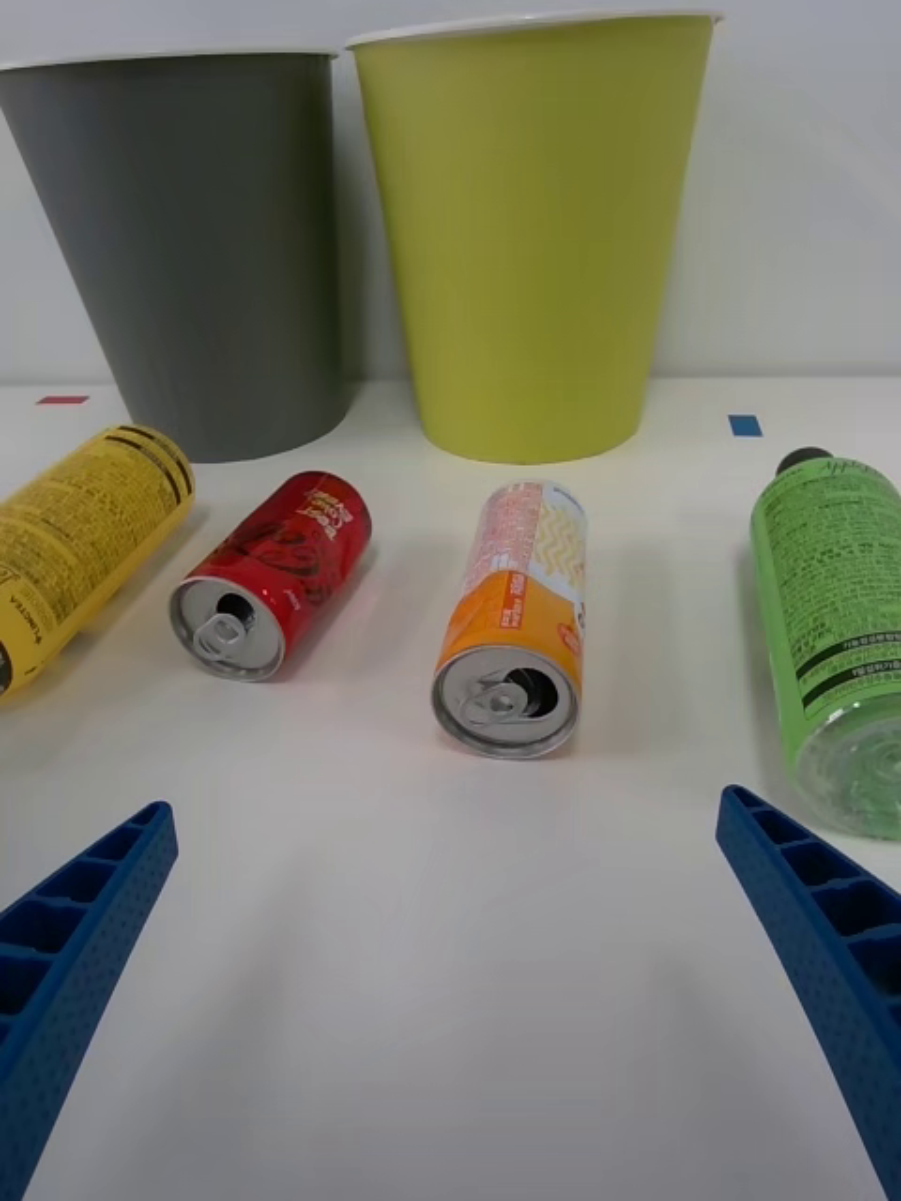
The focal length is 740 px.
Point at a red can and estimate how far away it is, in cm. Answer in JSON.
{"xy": [278, 571], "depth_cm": 30.5}
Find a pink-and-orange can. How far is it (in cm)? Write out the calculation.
Location: (517, 622)
Edges: (455, 607), (582, 632)
Size in the image = √((582 - 455)² + (632 - 607)²) = 129 px
Real size ≈ 4.8 cm
Depth = focal length × real size / size in the image = 740 × 4.8 / 129 = 27.5 cm
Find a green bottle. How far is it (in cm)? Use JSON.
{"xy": [836, 637], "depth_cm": 22.8}
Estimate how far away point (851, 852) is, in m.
0.229
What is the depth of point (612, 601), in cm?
34.9
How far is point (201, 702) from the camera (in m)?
0.306
